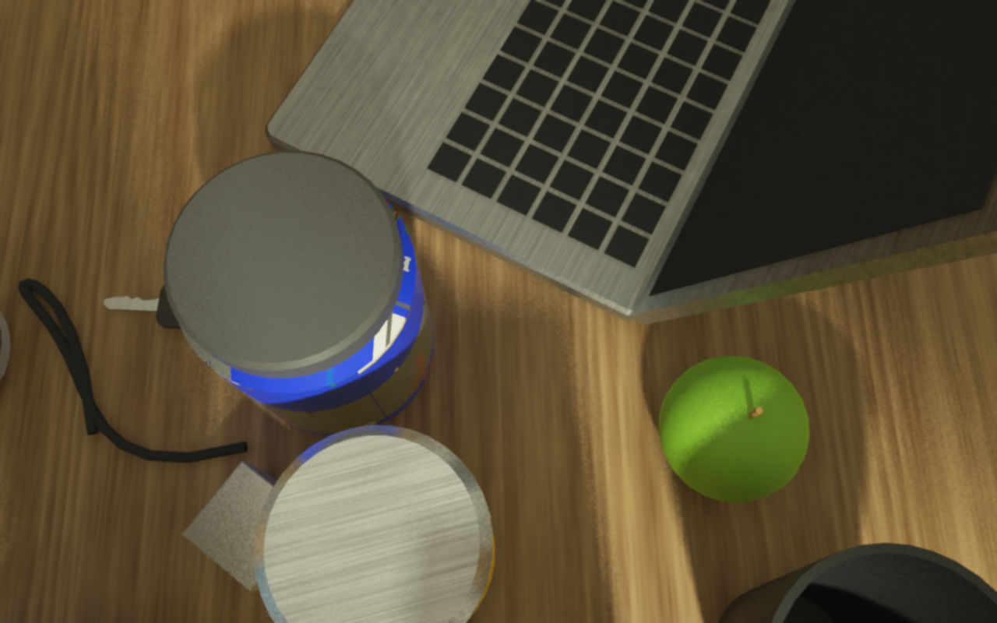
**Question:** Work out whether the jar at pixel [302, 290] or point [476, 364] is the more distant one.
(A) point [476, 364]
(B) the jar at pixel [302, 290]
**Answer:** A

**Question:** what is distance of the can at pixel [375, 533] to the camera
(A) 25.3 cm
(B) 54.8 cm
**Answer:** A

**Question:** Could you estimate how far point [438, 557] is from the camera?
(A) 11.9 cm
(B) 52.9 cm
(C) 5.6 cm
(D) 25.1 cm
**Answer:** D

**Question:** Is the separation between point [530, 43] and the camera under 20 cm?
(A) Yes
(B) No
**Answer:** B

**Question:** Distance of point [217, 413] from the lens?
(A) 37.6 cm
(B) 21.8 cm
**Answer:** A

**Question:** distance camera point [259, 181]
(A) 100.0 cm
(B) 53.4 cm
(C) 28.5 cm
(D) 15.2 cm
**Answer:** C

**Question:** Could you estimate how far point [221, 266] is from the camera?
(A) 27.5 cm
(B) 48.4 cm
**Answer:** A

**Question:** Measure the jar at pixel [302, 290] to the can at pixel [375, 533], straight line.
(A) 5.1 cm
(B) 20.7 cm
(C) 8.2 cm
(D) 13.0 cm
**Answer:** C

